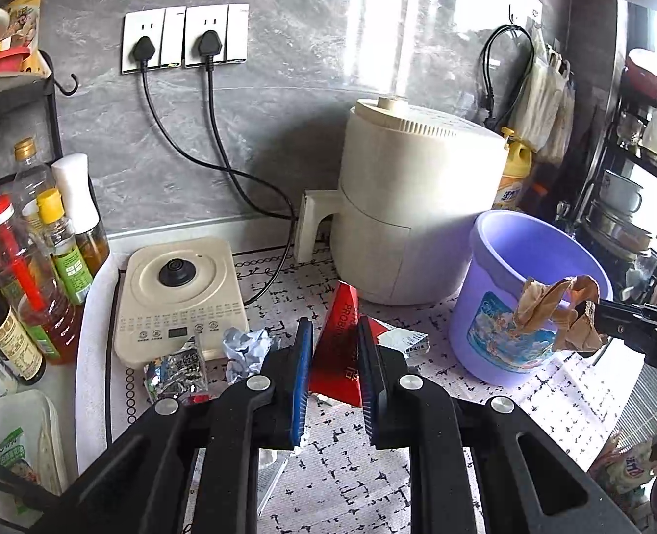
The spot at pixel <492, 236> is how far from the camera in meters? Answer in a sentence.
The distance from the camera to the spot at pixel <492, 236> is 0.349 m.
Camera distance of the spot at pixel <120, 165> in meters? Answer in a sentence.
Looking through the camera, the spot at pixel <120, 165> is about 0.345 m away.
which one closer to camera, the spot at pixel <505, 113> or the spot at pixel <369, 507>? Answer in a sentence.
From the camera's viewpoint, the closer of the spot at pixel <505, 113> and the spot at pixel <369, 507> is the spot at pixel <369, 507>.
